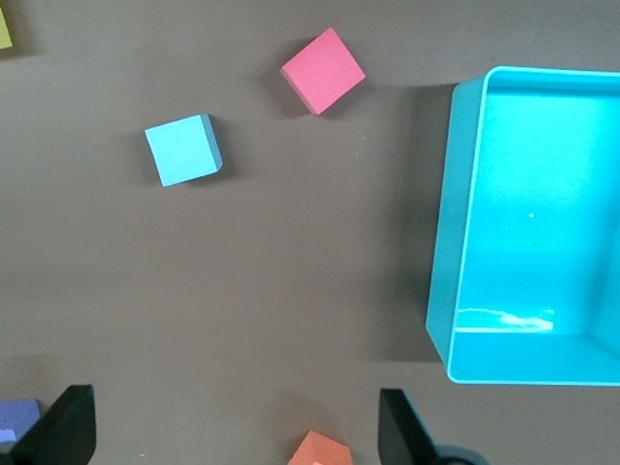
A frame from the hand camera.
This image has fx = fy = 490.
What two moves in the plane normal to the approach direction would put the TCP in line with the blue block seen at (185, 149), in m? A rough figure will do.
left 0.07 and up 0.10
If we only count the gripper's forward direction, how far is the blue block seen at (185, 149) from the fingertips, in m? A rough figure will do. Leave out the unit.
0.33
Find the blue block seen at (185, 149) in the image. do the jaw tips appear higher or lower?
lower
